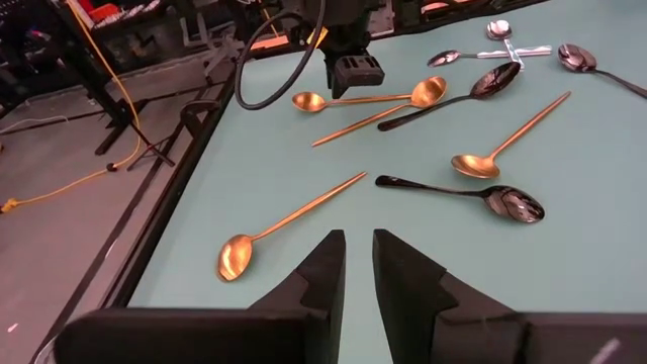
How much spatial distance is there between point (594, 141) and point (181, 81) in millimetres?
3356

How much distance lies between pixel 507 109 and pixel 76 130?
11.871ft

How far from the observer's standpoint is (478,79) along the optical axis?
47.2cm

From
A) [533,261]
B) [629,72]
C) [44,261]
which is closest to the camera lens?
[533,261]

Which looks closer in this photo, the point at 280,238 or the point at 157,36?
the point at 280,238

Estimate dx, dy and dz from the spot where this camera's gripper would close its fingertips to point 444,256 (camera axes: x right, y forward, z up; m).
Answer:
(0.099, 0.193, -0.047)

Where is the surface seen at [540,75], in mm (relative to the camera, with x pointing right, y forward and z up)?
(293, 444, 151)

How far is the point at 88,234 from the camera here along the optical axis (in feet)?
6.156

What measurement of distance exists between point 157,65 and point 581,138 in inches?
161.28

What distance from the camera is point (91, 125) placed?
116.27 inches

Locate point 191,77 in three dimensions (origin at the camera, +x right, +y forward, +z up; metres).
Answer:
(-1.282, 3.091, 1.027)

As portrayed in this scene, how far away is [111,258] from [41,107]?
10.329 ft

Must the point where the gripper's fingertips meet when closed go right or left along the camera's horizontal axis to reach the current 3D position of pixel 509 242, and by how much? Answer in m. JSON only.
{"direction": "right", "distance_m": 0.156}

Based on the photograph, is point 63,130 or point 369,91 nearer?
point 369,91

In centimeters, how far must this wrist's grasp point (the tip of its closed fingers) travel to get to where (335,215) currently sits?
26.0

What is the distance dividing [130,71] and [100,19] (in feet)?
6.324

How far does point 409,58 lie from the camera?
0.564m

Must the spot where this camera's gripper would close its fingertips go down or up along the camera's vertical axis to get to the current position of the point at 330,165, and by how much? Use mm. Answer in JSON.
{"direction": "up", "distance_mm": 46}

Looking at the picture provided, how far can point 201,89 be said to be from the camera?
285.0 centimetres

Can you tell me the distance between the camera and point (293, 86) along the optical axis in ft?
1.979

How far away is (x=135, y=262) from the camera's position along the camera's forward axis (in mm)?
382

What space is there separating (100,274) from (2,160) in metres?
2.311

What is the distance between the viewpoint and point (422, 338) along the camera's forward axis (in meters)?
0.065

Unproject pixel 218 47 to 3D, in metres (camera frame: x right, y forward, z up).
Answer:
(-0.960, 2.901, 1.235)

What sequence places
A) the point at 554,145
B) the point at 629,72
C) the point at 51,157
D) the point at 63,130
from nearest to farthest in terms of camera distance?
the point at 554,145
the point at 629,72
the point at 51,157
the point at 63,130

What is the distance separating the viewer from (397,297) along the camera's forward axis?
3.11 inches

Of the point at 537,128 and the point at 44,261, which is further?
the point at 44,261
